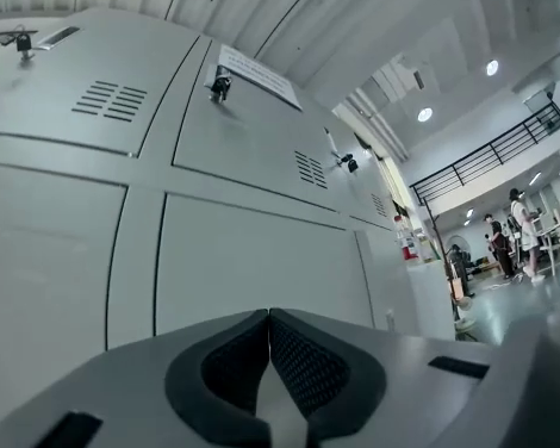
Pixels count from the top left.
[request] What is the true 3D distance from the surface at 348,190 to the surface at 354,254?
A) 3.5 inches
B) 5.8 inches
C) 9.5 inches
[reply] B)
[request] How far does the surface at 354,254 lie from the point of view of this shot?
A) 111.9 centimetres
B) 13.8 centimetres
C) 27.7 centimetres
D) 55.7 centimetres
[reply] C)
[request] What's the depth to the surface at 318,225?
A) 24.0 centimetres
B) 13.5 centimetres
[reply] A)
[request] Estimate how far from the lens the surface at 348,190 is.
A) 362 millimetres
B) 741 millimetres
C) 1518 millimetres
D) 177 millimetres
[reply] A)
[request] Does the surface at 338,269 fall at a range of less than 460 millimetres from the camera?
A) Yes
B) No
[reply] A)
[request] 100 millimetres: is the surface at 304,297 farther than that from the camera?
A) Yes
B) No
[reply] A)
